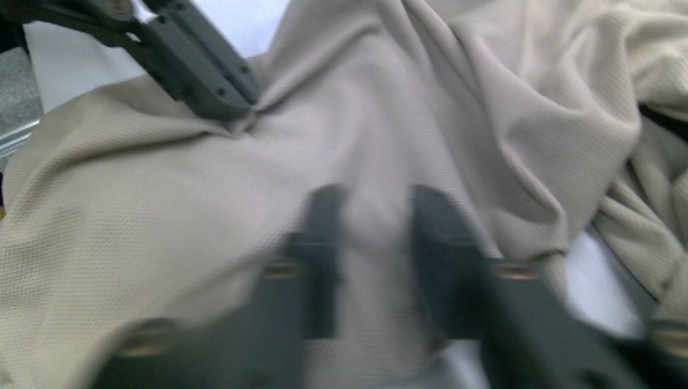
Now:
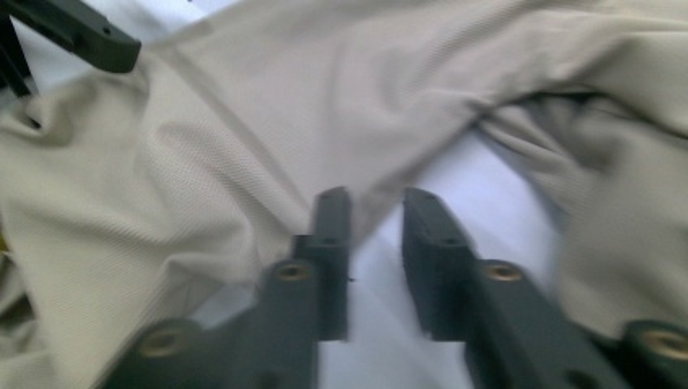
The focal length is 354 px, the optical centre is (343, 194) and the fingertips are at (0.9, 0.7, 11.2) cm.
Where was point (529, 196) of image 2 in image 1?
[605, 266]
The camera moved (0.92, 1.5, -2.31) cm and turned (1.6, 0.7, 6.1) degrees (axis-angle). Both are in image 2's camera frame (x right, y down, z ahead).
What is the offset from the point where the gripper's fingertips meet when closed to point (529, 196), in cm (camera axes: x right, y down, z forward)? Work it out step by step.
Same point in image 1: (605, 266)
Lens distortion: small
Without the rotation = (605, 266) rotated by (-1.6, -0.7, -6.1) degrees = (606, 248)
Shift in x = 606 - 529 = 77 px
Pixels from centre = 606 - 343 = 263 px
Depth = (focal length · move right - pixels from centre · move ahead) / shift = (354 · 0.92 - 263 · (-2.31)) / 77 = (325.68 - (-607.53)) / 77 = 933.21 / 77 = 12.1 cm
Right of the camera = (x - centre x) · depth / focal length = (529 - 343) · 12.1 / 354 = 6.4 cm
Down from the camera = (y - centre y) · depth / focal length = (196 - 194) · 12.1 / 354 = 0.1 cm
From the fingertips = (right, down, depth) - fingertips = (6.4, 0.1, 12.1) - (0.9, 0.7, 11.2) = (5.5, -0.6, 0.9) cm
Between the fingers? no
